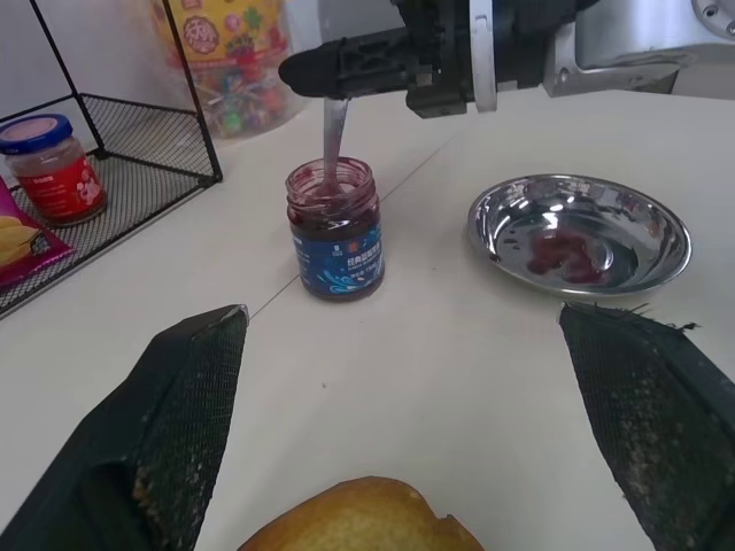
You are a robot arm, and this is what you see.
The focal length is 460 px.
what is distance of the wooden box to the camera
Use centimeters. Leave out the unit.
No wooden box in this image

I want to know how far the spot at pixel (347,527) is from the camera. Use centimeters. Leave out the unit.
17.4

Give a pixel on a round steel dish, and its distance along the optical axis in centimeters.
(581,225), 32.9 cm

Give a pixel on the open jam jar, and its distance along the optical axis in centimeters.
(335,230), 26.1 cm

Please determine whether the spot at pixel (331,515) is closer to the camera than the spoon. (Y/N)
Y

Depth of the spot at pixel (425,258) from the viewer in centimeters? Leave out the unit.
32.9

